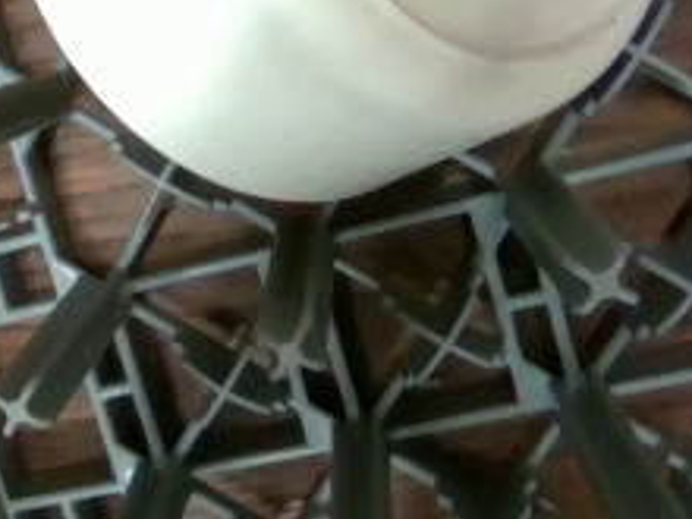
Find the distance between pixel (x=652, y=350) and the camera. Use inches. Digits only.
10.5

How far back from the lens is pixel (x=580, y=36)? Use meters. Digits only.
0.168

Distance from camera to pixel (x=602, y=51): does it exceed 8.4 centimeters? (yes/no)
Yes

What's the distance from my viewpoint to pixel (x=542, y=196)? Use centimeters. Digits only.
21.8

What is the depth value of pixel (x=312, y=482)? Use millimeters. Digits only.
279

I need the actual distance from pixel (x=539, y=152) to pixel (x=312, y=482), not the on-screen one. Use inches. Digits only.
4.0

